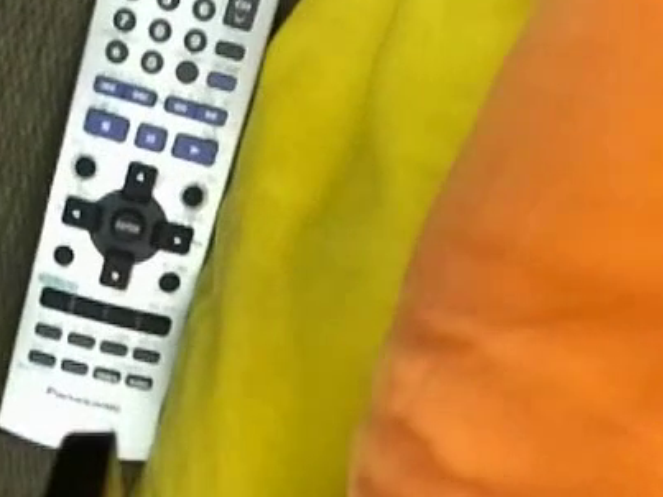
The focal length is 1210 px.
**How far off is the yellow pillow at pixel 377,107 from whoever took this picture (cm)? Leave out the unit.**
31.6

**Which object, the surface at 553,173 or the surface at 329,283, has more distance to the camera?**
surface at 329,283

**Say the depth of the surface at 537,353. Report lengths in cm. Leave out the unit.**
20.1

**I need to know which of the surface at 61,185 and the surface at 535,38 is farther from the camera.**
surface at 61,185

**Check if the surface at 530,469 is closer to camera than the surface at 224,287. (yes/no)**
Yes

